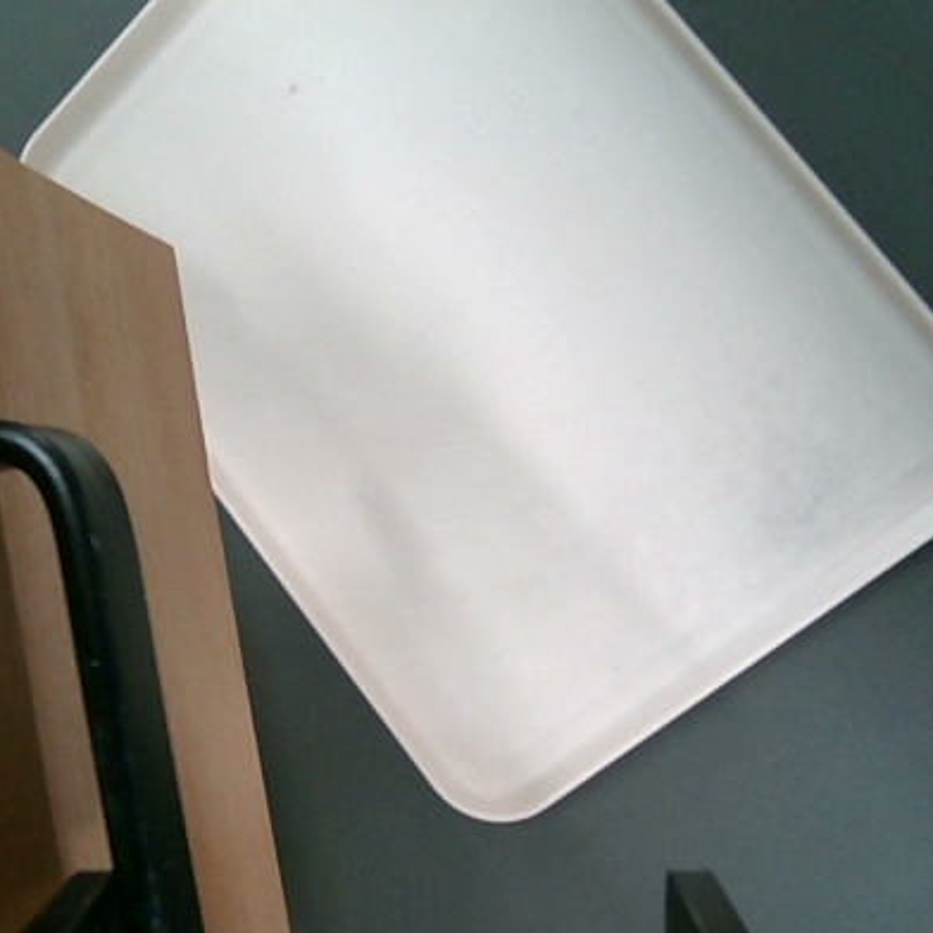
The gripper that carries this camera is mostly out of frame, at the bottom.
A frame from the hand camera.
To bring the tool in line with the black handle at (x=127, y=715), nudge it left.
